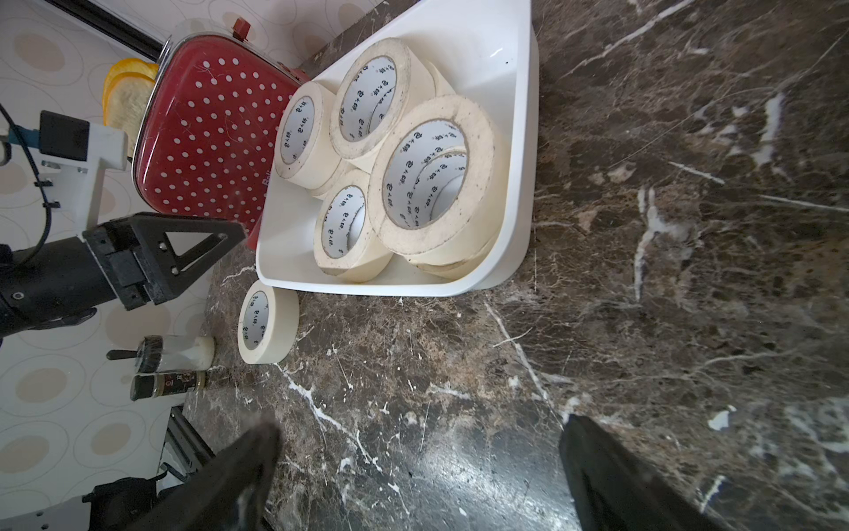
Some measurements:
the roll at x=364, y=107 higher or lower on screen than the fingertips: higher
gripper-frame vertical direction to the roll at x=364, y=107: up
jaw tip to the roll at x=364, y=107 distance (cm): 32
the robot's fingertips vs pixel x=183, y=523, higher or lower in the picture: higher
